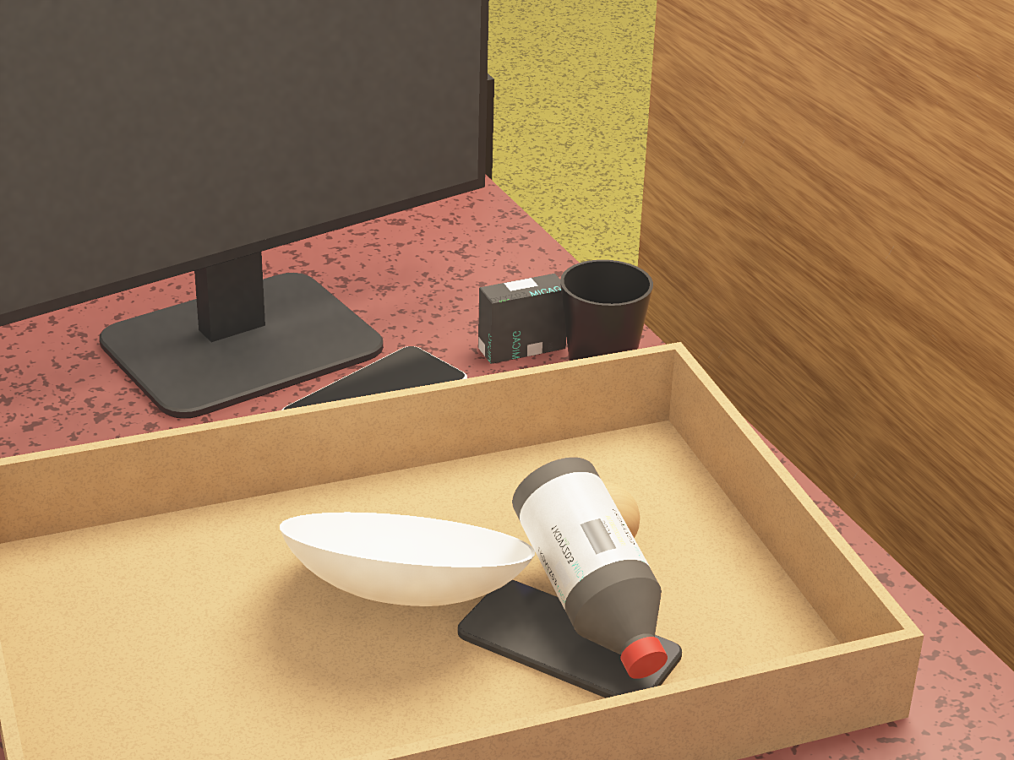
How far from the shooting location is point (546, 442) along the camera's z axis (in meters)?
1.58

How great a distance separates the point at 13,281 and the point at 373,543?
0.38 metres

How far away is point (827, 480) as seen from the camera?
1.92 meters

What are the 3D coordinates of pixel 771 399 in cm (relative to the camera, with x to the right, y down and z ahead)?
(28.0, 2.1, 198.1)

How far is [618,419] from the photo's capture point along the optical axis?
1.59 metres

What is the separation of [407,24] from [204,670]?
0.62m

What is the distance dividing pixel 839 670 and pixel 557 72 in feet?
10.23

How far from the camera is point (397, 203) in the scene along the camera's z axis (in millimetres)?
1725

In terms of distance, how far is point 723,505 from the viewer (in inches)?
59.42

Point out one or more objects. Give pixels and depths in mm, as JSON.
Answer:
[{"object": "phone", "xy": [553, 642], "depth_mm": 1349}, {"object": "monitor", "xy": [224, 168], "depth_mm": 1596}]

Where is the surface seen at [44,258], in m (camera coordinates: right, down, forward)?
(-0.380, -0.100, 1.535)

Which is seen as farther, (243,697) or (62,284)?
(62,284)

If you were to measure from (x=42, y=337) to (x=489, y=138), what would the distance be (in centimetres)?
54.6

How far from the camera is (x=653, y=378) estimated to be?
1582mm

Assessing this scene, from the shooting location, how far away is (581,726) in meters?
1.20

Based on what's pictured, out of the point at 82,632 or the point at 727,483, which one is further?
the point at 727,483

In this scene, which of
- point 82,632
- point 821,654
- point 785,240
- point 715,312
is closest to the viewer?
point 821,654

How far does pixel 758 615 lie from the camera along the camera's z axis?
1.39m
